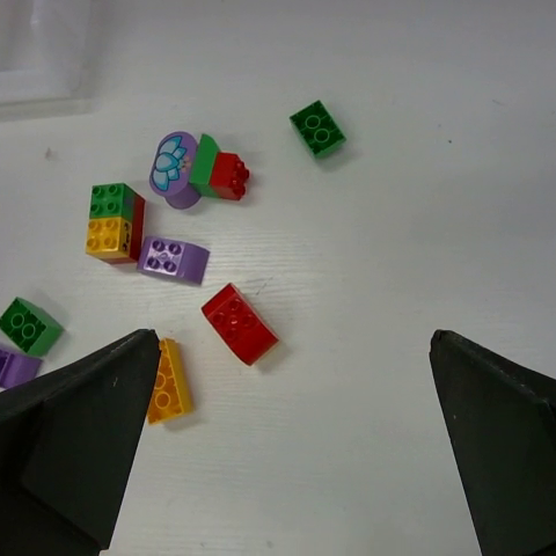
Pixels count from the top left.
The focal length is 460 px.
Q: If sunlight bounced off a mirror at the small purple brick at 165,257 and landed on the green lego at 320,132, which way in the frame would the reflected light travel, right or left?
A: Right
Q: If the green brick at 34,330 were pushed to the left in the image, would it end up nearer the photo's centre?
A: No
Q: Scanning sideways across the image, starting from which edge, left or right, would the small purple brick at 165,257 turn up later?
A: Right
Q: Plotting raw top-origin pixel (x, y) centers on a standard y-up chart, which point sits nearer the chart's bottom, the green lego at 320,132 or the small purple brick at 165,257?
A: The green lego
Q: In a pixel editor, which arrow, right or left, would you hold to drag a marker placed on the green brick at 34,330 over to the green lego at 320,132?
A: Right
